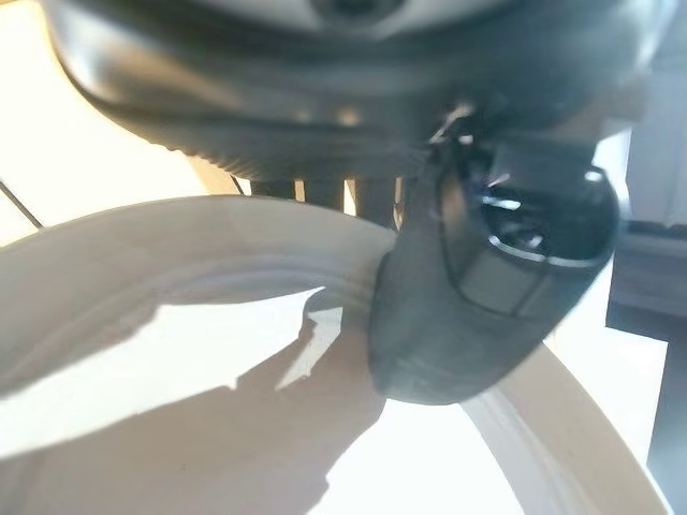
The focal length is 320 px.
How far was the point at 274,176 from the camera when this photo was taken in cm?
8.2

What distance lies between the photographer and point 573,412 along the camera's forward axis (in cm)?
8.6

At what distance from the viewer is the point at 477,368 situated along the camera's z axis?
3.54 inches

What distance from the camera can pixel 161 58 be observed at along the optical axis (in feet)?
0.214

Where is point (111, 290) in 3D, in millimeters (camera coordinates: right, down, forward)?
(-86, 7, 114)

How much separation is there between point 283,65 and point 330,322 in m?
0.080

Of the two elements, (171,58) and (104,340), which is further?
(104,340)

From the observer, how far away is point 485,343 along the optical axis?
8.5 centimetres

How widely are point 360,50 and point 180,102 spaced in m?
0.040

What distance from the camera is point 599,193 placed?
72 millimetres

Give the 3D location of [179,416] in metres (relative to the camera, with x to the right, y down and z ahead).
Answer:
(-0.062, 0.051, 0.114)

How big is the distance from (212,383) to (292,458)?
3.9cm

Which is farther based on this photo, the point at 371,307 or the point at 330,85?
the point at 371,307

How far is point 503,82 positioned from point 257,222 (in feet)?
0.242

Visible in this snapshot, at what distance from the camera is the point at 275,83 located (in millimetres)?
64

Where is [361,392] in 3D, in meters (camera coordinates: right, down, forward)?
(0.001, 0.041, 0.110)

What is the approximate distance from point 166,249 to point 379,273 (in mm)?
74

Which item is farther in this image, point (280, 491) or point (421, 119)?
point (280, 491)

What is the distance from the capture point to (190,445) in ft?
0.362

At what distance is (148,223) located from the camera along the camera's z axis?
108 millimetres

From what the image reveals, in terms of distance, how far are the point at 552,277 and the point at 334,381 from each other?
3.10 inches
